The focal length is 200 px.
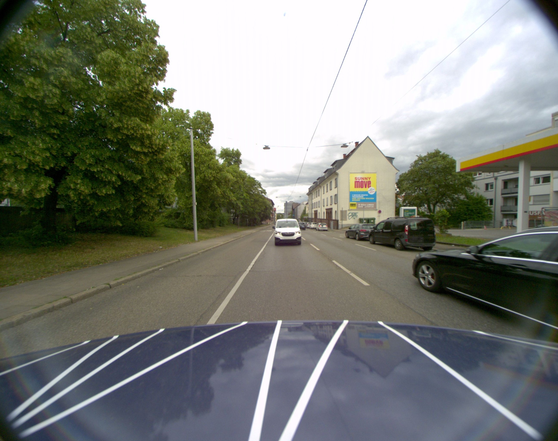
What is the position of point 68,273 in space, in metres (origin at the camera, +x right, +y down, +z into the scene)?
(-6.41, 1.53, 5.94)

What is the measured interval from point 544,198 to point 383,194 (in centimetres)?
1942

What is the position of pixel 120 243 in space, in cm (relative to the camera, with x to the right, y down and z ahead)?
(-886, 114, 1089)

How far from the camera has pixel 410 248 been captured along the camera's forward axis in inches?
456

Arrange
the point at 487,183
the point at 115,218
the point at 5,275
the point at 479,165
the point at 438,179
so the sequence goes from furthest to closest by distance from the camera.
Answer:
the point at 487,183 → the point at 438,179 → the point at 479,165 → the point at 115,218 → the point at 5,275

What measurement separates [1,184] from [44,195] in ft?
2.31

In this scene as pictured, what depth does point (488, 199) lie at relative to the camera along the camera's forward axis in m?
34.2

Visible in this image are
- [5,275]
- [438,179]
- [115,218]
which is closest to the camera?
[5,275]

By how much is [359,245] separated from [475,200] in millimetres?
31020

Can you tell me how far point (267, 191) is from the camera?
41582mm

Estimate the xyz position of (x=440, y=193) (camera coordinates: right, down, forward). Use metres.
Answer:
(31.61, -5.82, 38.67)

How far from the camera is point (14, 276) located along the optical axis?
205 inches

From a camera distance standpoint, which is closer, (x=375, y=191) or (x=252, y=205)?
(x=375, y=191)

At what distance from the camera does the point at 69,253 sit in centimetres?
775

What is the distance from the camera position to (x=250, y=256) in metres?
9.79

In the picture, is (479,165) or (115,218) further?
(479,165)

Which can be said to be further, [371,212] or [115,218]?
[371,212]

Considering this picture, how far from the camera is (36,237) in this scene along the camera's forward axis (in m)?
7.44

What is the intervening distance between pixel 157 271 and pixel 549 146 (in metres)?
17.5

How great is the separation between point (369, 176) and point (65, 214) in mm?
37746

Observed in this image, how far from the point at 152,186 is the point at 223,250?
5.41 meters

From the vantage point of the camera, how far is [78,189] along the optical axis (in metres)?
6.16

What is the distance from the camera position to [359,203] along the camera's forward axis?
1398 inches
